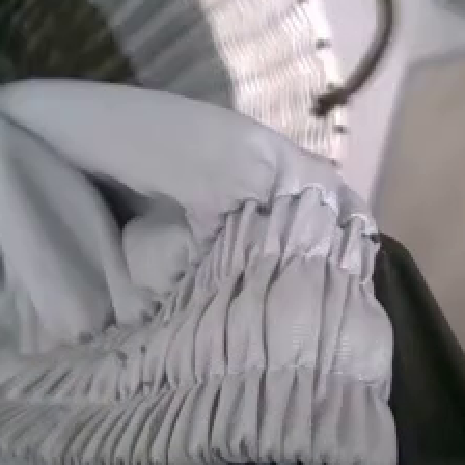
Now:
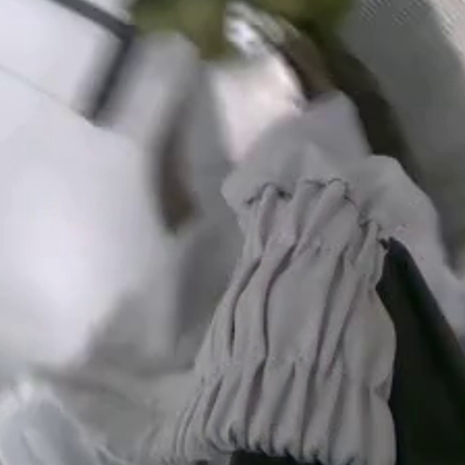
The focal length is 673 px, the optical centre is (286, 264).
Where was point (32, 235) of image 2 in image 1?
out of view
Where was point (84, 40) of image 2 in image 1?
out of view
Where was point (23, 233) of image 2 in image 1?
out of view
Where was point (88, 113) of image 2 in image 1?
out of view
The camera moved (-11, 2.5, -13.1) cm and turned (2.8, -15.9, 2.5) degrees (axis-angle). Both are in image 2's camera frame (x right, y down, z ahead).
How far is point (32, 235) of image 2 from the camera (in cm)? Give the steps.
Same point in image 1: out of view, so can't triangulate
Depth by eye ≈ 86.7 cm
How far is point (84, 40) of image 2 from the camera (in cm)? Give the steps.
Same point in image 1: out of view, so can't triangulate
Depth by eye ≈ 91.4 cm
